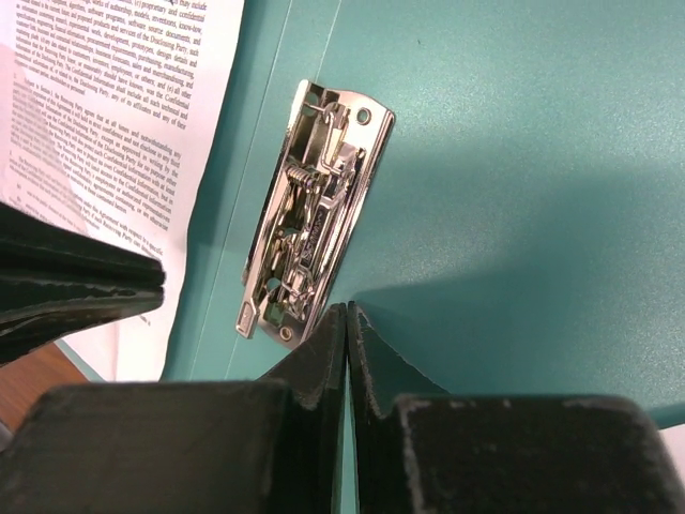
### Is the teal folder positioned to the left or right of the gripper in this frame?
right

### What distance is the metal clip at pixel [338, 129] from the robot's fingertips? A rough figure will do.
6 cm

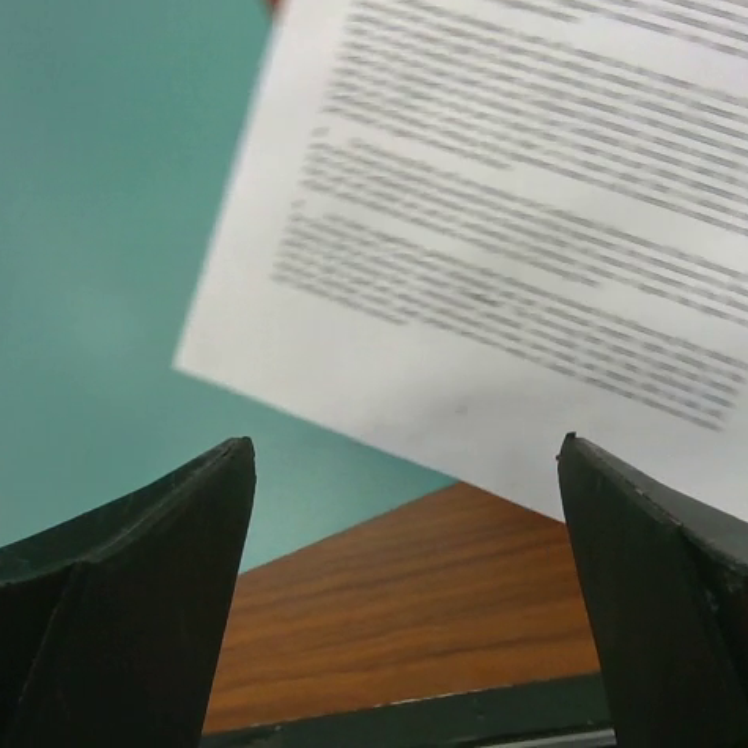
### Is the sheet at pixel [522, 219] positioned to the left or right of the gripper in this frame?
right

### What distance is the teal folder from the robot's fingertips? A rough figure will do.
20 cm

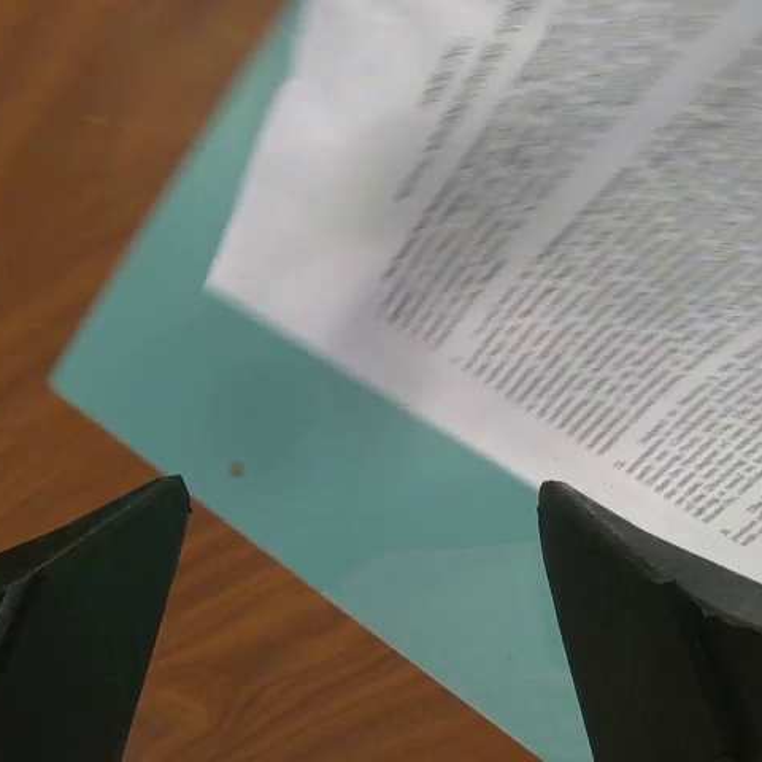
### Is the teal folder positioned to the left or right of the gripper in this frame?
right

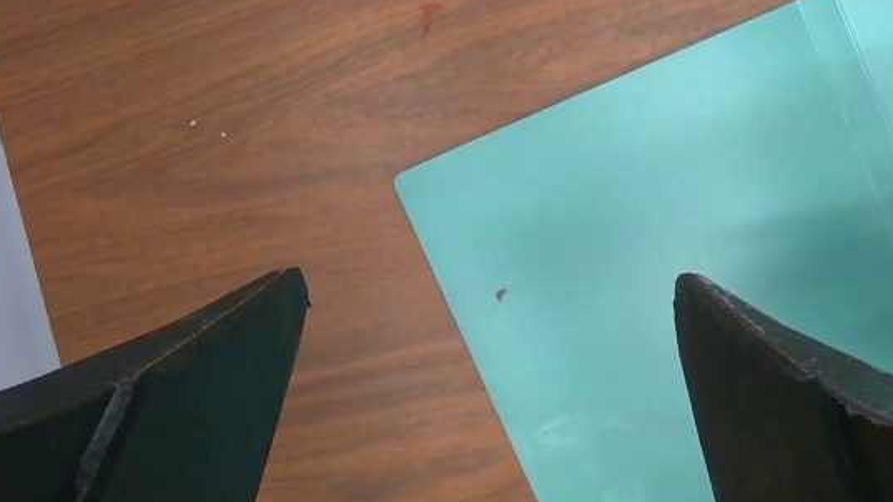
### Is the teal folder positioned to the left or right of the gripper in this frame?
right

